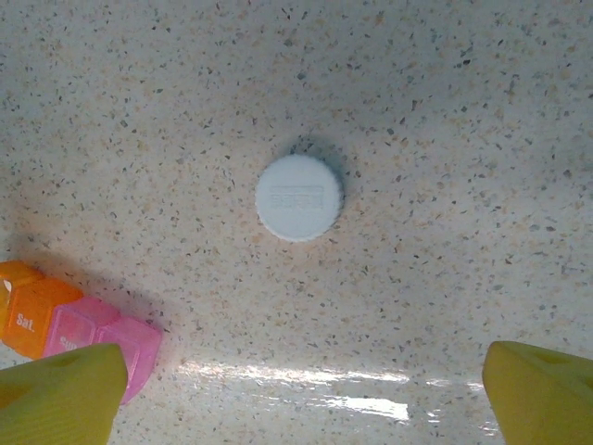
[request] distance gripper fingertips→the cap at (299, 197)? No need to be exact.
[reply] Approx. 0.10 metres.
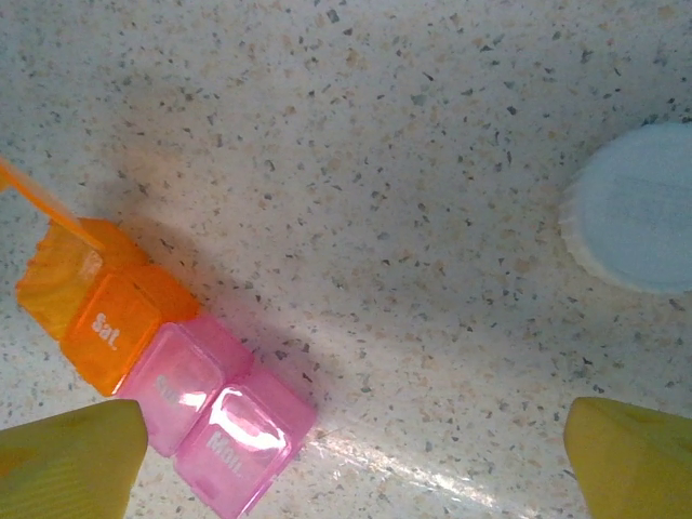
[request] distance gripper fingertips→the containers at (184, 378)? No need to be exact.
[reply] Approx. 0.07 metres.
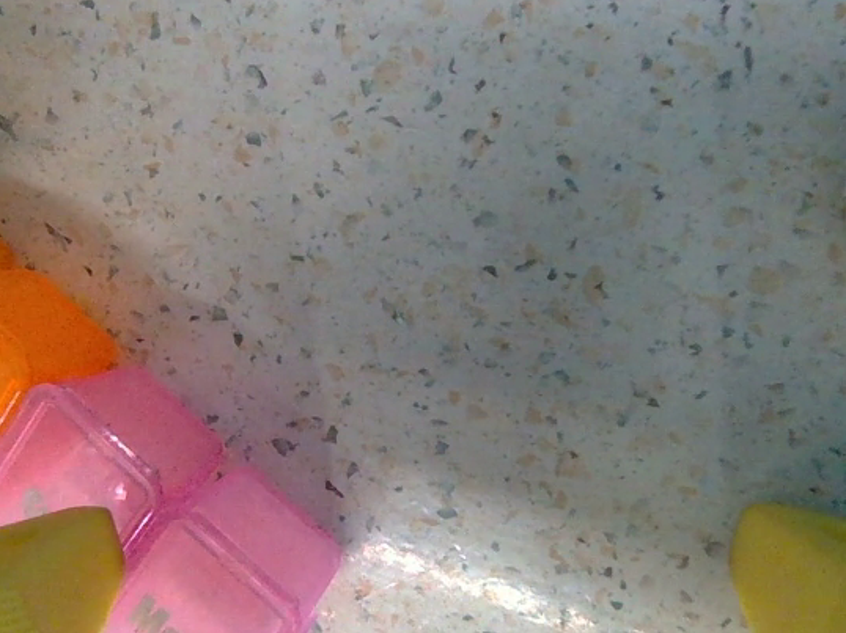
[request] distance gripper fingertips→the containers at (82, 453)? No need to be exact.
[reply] Approx. 0.06 metres.
